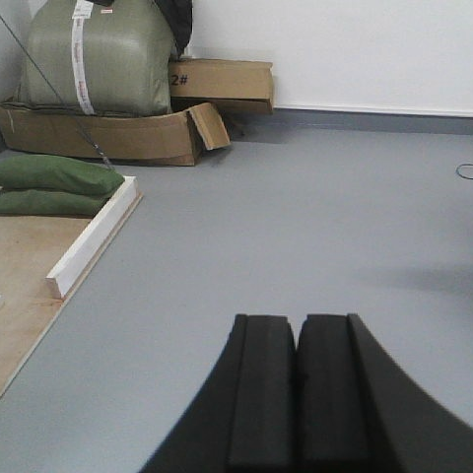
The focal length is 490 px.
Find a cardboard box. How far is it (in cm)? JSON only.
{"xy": [240, 88], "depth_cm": 237.8}
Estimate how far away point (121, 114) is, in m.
2.17
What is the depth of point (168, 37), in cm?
230.1
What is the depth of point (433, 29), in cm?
242.0
